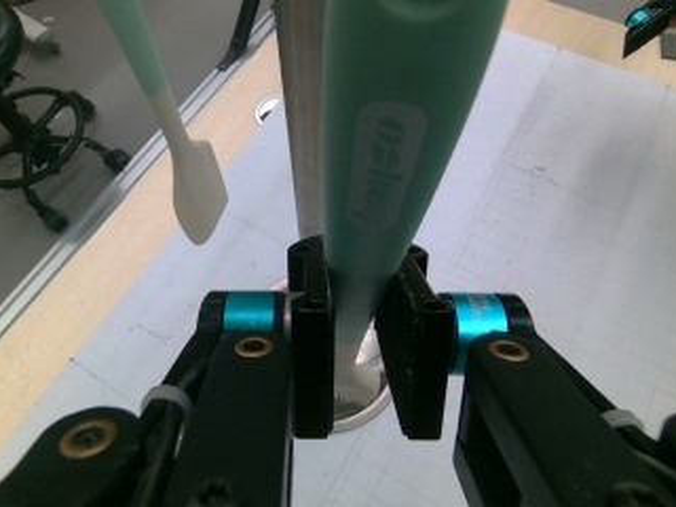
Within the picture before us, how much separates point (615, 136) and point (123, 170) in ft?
3.849

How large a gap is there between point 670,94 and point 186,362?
648mm

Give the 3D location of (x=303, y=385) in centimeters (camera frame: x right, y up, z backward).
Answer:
(-0.7, -2.4, -8.5)

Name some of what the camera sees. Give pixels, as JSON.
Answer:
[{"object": "green spatula", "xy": [389, 159]}]

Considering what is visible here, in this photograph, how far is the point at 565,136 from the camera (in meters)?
0.517

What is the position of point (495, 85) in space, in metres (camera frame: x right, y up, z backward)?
(0.183, 0.197, -0.547)

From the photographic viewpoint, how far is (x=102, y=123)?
1.323 m

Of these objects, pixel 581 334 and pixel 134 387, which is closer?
pixel 134 387

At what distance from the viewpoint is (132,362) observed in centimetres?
40.3

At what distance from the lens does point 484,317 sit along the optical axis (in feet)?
0.281

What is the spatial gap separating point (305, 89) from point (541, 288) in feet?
1.238

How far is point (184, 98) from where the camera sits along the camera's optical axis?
1365mm

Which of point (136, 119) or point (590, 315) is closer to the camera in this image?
point (590, 315)

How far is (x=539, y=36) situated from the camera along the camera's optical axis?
0.595 metres

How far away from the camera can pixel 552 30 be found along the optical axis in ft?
1.971

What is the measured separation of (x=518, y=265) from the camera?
1.477 ft

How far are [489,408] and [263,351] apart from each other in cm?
3.5

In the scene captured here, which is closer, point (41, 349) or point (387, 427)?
point (387, 427)
